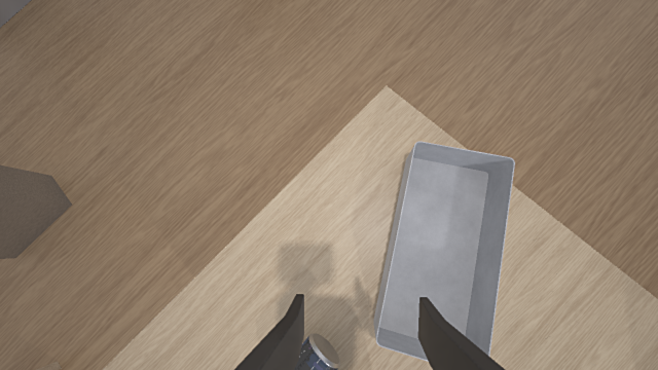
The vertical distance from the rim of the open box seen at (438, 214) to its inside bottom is 3.3 inches.
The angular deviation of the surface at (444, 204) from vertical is 90°.
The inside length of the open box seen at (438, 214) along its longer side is 12.3 inches.
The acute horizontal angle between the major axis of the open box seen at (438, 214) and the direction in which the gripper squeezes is 77°.
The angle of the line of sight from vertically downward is 13°.
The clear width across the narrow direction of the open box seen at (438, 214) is 5.8 inches.
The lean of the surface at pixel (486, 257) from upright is 0°.
